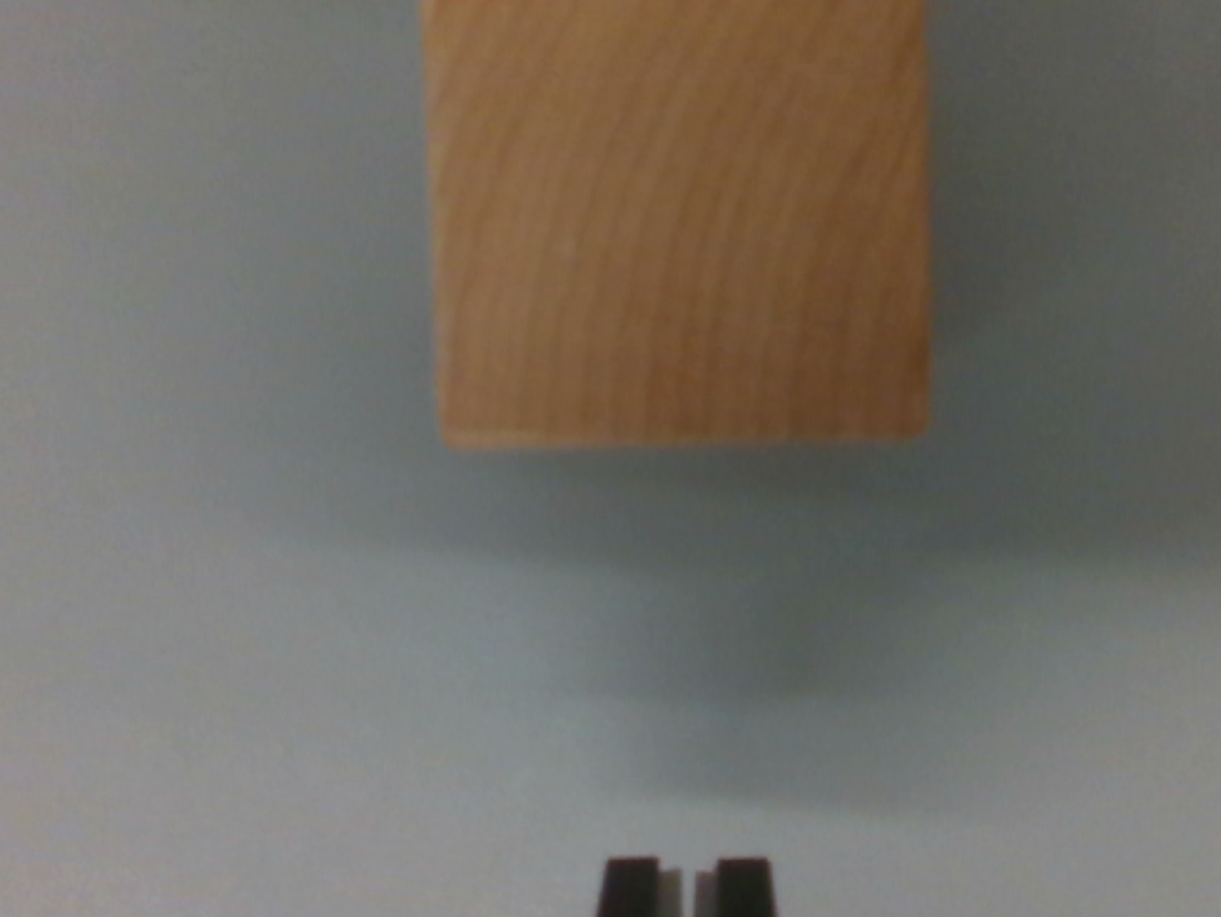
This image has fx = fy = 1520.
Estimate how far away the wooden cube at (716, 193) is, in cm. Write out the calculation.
Real size: about 4.4 cm
Edge pixels: (433, 202), (929, 188)
Apparent size = sqrt((929 - 433)^2 + (202 - 188)^2) = 496 px
Distance = focal length * real size / apparent size = 1520 * 4.4 / 496 = 13.5 cm
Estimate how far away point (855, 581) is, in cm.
17.8
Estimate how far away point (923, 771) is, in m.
0.180
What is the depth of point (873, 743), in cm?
18.0
